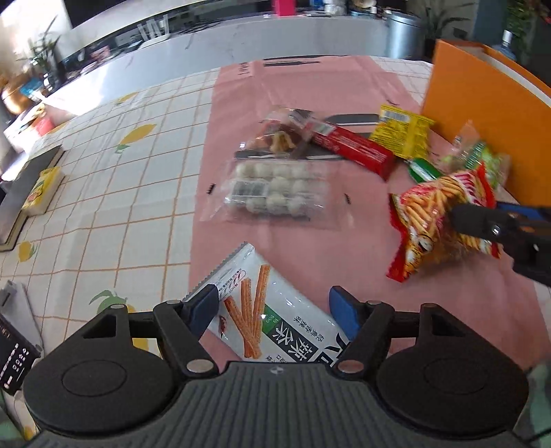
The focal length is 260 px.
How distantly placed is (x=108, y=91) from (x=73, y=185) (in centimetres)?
163.2

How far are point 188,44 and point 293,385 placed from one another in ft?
5.633

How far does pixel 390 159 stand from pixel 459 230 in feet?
0.383

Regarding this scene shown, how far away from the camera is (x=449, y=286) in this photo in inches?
6.17

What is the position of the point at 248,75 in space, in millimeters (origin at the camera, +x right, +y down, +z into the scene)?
(-46, -254, 362)

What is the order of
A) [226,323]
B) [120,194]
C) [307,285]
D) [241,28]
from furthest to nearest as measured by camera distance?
[241,28]
[120,194]
[307,285]
[226,323]

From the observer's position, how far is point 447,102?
21.8 cm

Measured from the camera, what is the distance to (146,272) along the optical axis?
0.603 ft

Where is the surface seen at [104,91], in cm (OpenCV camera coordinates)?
(-118.5, -96.8, 128.0)

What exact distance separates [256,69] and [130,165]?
0.265 meters

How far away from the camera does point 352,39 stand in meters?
1.265

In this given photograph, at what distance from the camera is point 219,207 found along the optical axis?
0.208 meters

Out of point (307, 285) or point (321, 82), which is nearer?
point (307, 285)

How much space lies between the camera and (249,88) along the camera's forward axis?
333mm

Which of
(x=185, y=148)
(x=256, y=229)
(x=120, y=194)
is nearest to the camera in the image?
(x=256, y=229)

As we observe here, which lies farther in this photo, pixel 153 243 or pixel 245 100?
pixel 245 100

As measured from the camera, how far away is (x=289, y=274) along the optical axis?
17.4 cm

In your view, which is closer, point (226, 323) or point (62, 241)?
point (226, 323)

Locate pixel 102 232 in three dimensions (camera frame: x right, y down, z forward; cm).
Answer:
(-17.1, 0.2, 21.1)

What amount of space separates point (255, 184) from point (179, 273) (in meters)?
0.091

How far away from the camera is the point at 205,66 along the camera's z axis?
1.338m

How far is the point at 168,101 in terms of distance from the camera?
1.130 ft

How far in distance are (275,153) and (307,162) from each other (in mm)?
37
